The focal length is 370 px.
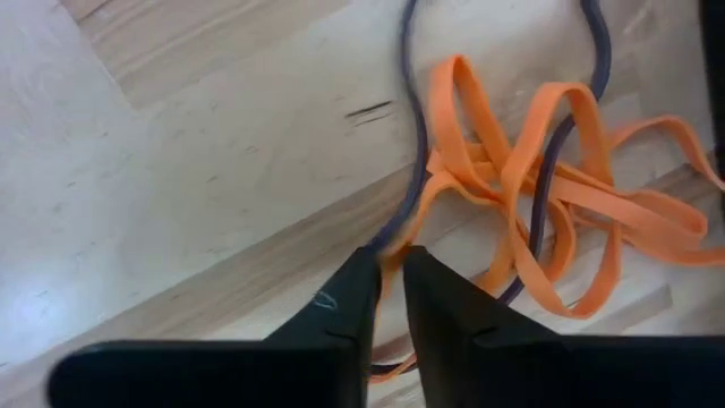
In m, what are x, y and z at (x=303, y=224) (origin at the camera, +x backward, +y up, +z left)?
(-0.106, -0.006, 0.017)

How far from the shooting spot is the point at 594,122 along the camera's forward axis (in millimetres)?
98

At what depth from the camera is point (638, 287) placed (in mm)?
133

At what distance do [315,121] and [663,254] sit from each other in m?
0.13

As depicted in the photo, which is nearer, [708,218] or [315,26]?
[315,26]

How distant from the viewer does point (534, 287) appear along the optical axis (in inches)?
4.23

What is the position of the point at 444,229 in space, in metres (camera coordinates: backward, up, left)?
(-0.112, -0.008, -0.025)

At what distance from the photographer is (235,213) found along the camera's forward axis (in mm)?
102

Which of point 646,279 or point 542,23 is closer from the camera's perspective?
point 542,23

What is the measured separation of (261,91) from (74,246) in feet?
0.21

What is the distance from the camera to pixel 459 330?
0.213ft

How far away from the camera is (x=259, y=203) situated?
102 millimetres

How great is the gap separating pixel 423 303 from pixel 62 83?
0.10 metres

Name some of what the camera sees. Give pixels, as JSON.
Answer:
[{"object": "dark band", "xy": [423, 143]}]

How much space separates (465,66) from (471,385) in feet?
0.24

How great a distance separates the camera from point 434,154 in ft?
0.34

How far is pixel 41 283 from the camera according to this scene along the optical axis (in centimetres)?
9.9
